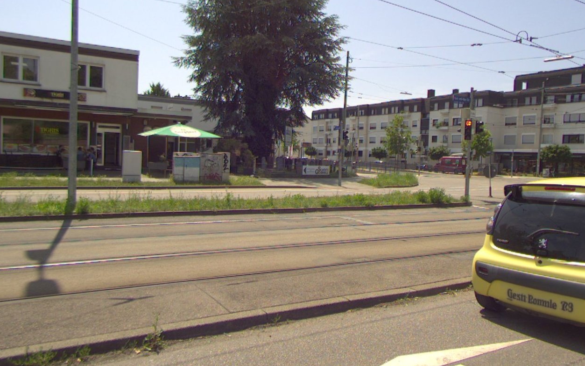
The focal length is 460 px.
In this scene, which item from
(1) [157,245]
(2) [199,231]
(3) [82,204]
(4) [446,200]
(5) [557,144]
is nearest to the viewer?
(1) [157,245]

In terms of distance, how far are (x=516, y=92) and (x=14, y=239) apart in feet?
247

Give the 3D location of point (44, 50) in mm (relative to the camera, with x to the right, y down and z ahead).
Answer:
(-13252, -6788, 24275)

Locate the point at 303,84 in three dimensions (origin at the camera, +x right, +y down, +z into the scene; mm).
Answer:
(904, -7636, 37070)

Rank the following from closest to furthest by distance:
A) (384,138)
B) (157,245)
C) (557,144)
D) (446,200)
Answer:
1. (157,245)
2. (446,200)
3. (557,144)
4. (384,138)

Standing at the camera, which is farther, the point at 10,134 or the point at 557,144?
the point at 557,144

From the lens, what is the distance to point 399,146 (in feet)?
255

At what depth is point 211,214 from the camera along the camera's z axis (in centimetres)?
1093

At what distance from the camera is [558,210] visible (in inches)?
195

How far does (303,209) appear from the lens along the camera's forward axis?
41.1ft

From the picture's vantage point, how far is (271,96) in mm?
39684

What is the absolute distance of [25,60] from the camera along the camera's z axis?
2544cm

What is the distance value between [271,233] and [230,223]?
138 cm

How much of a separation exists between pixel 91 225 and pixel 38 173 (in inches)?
608

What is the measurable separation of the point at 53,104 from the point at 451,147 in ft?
215

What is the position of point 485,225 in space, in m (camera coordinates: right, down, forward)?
(2.06, 0.43, 4.95)

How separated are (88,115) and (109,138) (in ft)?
17.5

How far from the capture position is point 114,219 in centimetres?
963

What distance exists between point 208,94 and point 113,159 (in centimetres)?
979

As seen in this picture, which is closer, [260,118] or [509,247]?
[509,247]

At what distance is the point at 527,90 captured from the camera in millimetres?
69004

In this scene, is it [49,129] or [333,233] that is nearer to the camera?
[333,233]

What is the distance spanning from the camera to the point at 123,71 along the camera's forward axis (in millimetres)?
26387
